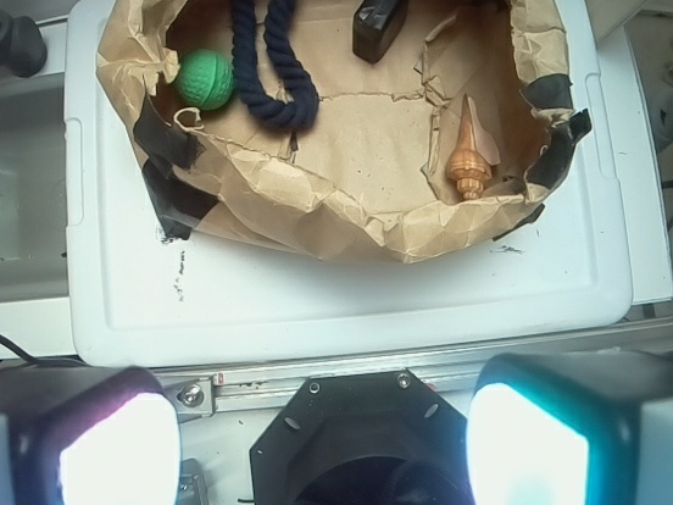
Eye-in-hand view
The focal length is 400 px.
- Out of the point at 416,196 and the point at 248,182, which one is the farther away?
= point at 416,196
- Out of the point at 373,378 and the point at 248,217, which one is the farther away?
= point at 373,378
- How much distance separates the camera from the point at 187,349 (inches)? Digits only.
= 11.5
